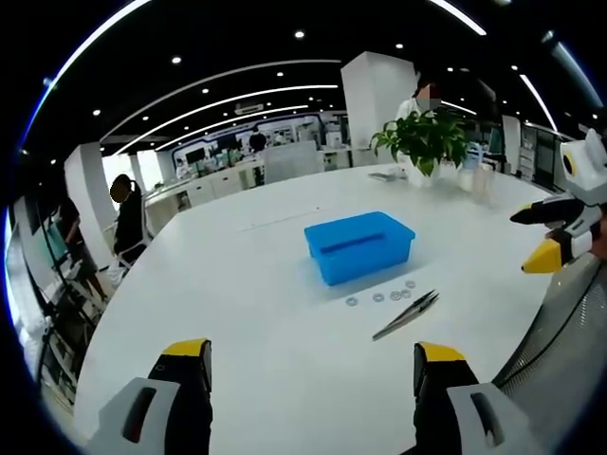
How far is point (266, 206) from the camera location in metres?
0.713

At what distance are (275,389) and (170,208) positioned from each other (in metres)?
3.691

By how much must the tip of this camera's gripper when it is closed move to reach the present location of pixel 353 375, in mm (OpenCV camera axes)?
(39, 82, 64)

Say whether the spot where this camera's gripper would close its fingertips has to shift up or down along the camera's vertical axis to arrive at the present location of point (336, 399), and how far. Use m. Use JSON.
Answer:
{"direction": "down", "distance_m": 0.098}

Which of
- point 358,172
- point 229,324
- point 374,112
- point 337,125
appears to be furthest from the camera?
point 337,125

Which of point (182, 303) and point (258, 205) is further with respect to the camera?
point (258, 205)

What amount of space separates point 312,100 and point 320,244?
5.583 metres

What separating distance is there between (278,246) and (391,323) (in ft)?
0.966

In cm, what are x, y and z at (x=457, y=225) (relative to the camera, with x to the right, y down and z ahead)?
(36.5, -5.2, 41.1)

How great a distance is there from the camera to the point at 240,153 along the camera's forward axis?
4.691 meters

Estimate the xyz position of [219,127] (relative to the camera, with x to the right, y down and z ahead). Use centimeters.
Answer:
(-262.4, -329.0, 440.7)

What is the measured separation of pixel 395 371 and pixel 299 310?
0.511 ft

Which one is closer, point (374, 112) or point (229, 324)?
point (229, 324)

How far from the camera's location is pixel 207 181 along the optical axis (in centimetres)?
228.8

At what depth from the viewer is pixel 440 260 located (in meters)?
0.315

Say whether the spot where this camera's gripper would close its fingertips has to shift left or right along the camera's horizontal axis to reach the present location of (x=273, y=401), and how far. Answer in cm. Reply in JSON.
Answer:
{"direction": "left", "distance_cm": 4.6}

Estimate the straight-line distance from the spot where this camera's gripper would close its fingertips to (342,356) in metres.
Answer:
0.115

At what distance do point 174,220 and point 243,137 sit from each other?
484.0 centimetres

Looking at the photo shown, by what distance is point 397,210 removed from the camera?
522 millimetres

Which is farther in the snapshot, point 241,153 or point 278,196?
point 241,153

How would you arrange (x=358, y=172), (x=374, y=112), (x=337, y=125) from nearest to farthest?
(x=358, y=172)
(x=374, y=112)
(x=337, y=125)

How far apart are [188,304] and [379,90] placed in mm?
3444

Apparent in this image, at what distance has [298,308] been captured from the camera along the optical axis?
27.9 centimetres

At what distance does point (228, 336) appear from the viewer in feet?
0.797

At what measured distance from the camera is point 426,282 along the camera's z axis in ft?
0.911

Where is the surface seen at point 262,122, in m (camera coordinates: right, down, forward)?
(-1.388, -3.308, 4.523)

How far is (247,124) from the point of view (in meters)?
4.508
